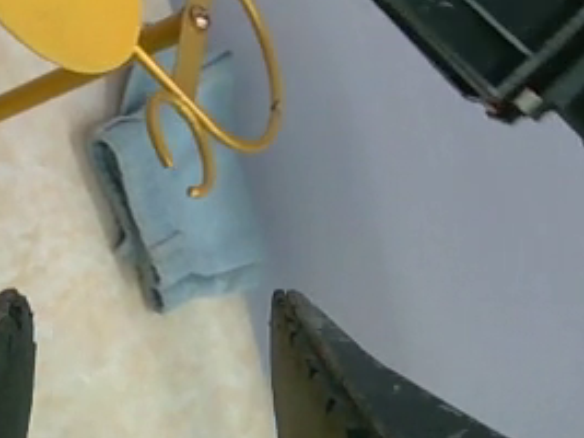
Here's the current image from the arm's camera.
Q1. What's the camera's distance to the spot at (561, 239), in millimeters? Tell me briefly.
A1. The camera is separated from the spot at (561, 239) by 816 mm.

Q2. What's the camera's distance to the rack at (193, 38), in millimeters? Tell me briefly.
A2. The camera is separated from the rack at (193, 38) by 285 mm.

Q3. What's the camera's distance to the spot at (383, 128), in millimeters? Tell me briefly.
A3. The camera is separated from the spot at (383, 128) by 875 mm.

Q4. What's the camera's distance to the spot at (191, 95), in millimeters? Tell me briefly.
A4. The camera is separated from the spot at (191, 95) by 274 mm.

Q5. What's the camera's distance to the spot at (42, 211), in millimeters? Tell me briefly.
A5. The camera is separated from the spot at (42, 211) by 668 mm.

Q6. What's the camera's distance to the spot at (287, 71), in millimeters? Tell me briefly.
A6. The camera is separated from the spot at (287, 71) by 913 mm.

